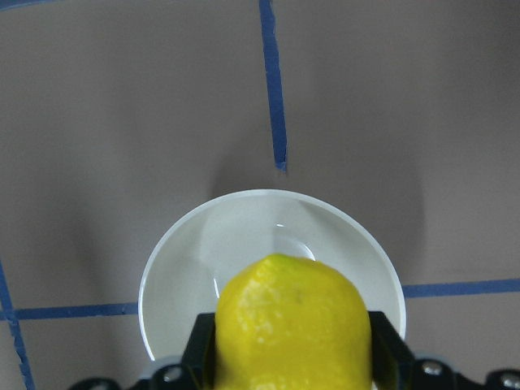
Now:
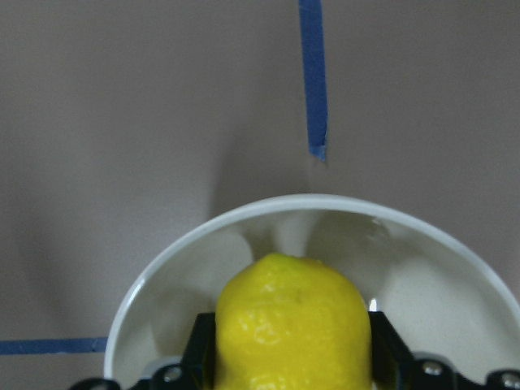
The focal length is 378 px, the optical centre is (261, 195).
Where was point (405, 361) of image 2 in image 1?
on the gripper
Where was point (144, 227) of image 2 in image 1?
[161, 219]
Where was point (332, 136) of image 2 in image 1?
[290, 156]
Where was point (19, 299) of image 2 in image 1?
[69, 274]
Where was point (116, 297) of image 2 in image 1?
[140, 272]
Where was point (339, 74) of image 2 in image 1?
[293, 114]
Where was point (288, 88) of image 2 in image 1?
[260, 124]
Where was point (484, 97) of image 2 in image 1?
[389, 129]
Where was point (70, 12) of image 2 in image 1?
[116, 75]
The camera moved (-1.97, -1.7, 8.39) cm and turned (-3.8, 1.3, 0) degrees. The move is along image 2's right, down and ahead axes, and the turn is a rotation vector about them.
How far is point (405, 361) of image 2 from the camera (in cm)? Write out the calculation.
Match in image 1: it moves with the camera, so can't triangulate
Depth by eye ~ 11.5 cm
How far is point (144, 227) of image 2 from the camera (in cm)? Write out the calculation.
Match in image 1: (161, 219)
Lens distortion: small
Corrected for the turn = (161, 219) rotated by (3.8, -1.3, 0) degrees = (152, 194)
Disparity in y = 194 - 227 = -33 px
Pixels from centre = 194 - 195 = -1 px
Depth = (focal length * move down - pixels from centre * move ahead) / disparity = (378 * (-1.7) - (-1) * 8.39) / (-33) = (-642.6 - (-8.39)) / (-33) = -634.21 / (-33) = 19.2 cm
